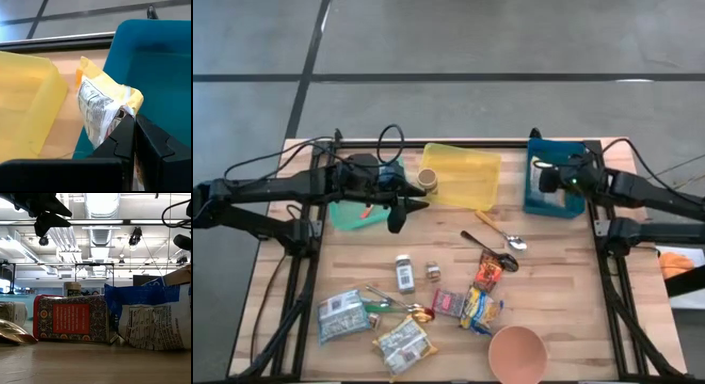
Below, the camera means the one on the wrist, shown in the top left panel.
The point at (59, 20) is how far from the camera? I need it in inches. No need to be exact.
68 in
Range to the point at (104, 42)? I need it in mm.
317 mm
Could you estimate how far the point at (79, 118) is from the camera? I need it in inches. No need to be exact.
11 in
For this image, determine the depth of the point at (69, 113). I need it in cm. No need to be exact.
30 cm
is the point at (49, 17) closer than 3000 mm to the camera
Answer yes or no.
yes
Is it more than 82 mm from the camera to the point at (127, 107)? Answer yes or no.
yes
